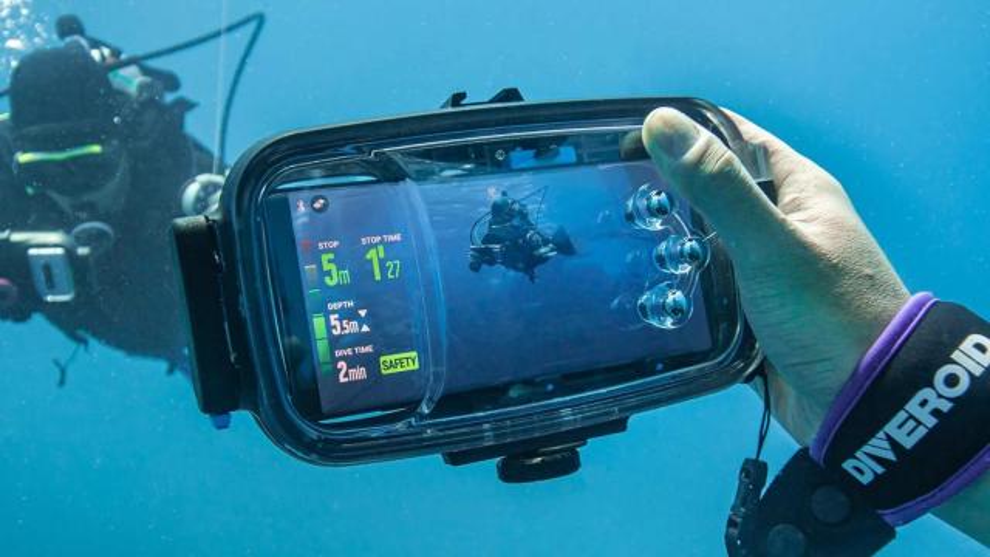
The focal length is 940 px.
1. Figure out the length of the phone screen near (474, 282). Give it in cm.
Around 14.4 cm long.
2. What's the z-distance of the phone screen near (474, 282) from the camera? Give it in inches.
13.0 in.
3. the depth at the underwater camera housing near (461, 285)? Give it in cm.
About 32.9 cm from the camera.
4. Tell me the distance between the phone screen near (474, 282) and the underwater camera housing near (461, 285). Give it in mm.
Around 5 mm.
